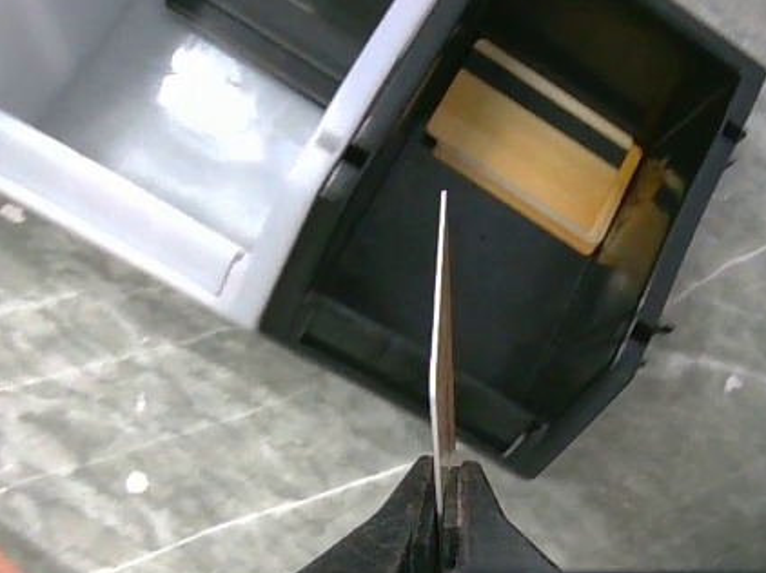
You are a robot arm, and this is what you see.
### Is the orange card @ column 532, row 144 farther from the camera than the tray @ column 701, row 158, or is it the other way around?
the orange card

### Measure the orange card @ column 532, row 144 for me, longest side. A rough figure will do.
4 in

